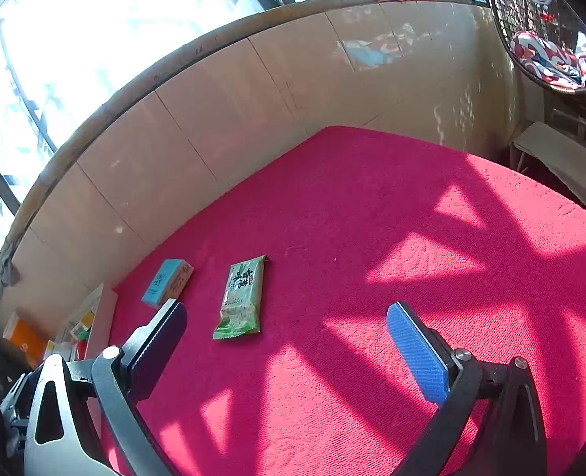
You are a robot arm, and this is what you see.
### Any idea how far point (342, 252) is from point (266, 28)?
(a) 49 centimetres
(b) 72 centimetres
(a)

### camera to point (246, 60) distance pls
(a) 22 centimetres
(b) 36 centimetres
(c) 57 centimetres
(b)

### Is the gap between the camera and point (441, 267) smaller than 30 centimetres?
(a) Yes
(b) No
(a)

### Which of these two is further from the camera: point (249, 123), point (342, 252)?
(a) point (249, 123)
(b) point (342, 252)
(a)

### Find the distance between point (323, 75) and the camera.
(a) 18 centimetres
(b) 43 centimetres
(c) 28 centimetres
(b)

